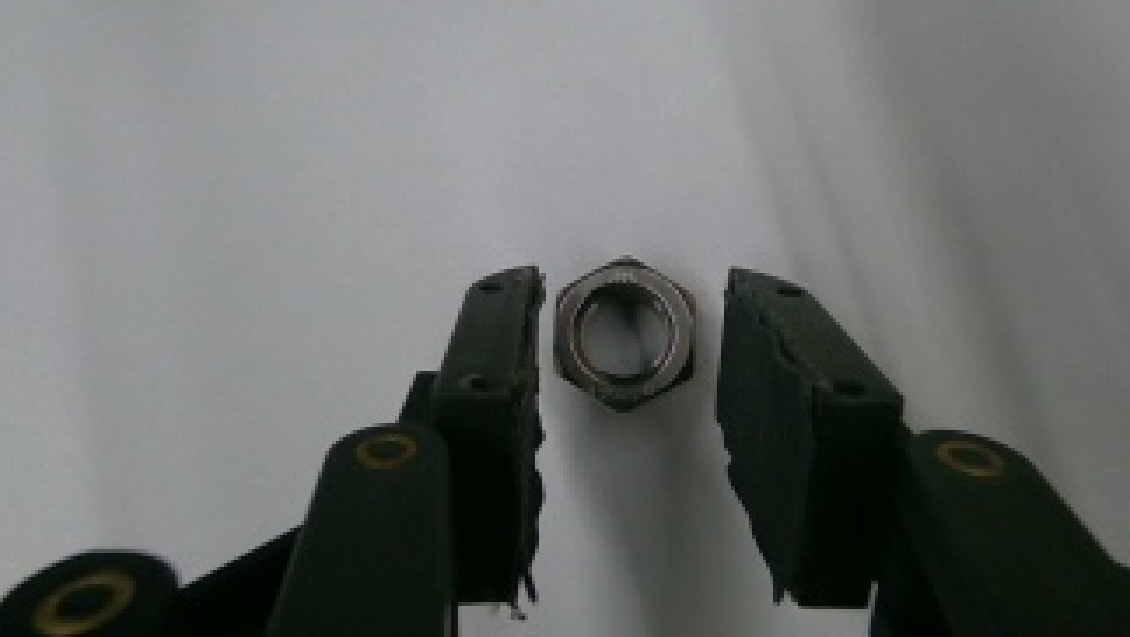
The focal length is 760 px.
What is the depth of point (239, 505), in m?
0.129
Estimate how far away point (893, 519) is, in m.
0.067
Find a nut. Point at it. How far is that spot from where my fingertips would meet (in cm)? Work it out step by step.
Where the fingertips would meet: at (615, 317), depth ≈ 11.2 cm
Nut: at (620, 299), depth ≈ 12.4 cm
Ahead = object depth − fingertip depth = 12.4 − 11.2 = 1.2 cm
Right of the fingertips ≈ 0.2 cm
Down from the fingertips ≈ -0.2 cm
Total distance = √(ahead² + right² + down²) = √(1.2² + 0.2² + (-0.2)²) = 1.2 cm
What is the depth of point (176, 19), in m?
0.148
